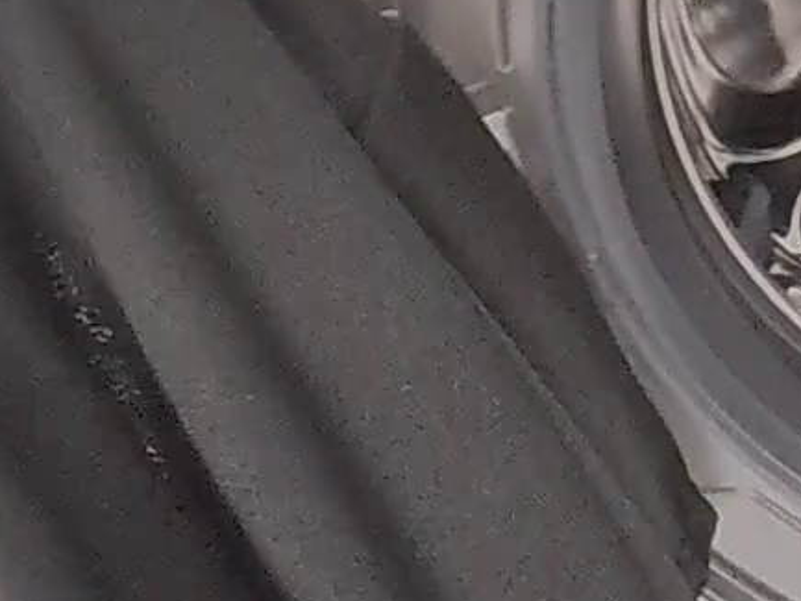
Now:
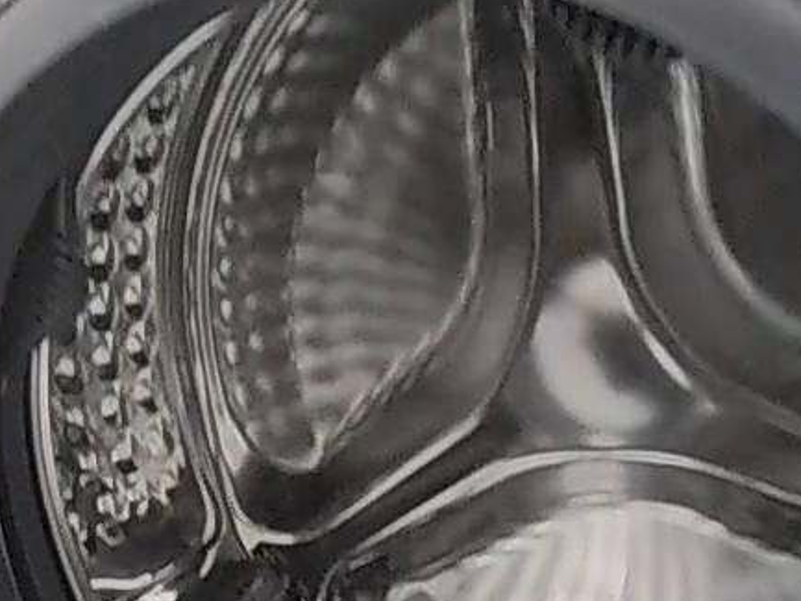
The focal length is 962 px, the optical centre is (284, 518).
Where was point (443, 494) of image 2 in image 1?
out of view
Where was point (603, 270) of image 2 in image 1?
out of view
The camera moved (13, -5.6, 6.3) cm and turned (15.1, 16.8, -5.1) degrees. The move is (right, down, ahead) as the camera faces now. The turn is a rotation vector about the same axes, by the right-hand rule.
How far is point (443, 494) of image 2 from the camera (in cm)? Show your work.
Same point in image 1: out of view, so can't triangulate
Depth by eye ≈ 50.1 cm
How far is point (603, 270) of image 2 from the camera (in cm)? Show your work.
Same point in image 1: out of view, so can't triangulate
Depth by eye ≈ 40.1 cm
